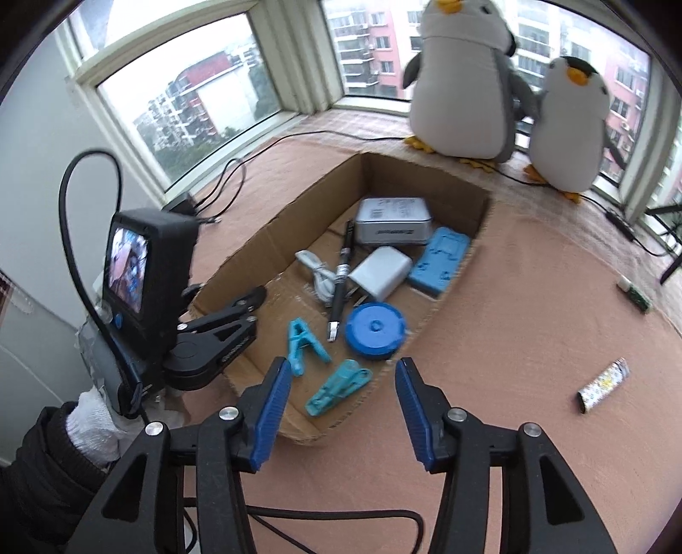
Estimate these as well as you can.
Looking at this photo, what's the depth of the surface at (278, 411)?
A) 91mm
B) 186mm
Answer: A)
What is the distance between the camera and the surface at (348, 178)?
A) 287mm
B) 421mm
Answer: A)
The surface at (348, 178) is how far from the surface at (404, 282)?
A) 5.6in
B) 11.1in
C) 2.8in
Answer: A)
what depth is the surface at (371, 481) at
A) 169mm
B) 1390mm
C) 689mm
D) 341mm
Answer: A)
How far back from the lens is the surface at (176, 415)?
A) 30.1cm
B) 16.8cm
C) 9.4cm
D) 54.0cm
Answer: B)
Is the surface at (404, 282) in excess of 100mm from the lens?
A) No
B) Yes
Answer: B)
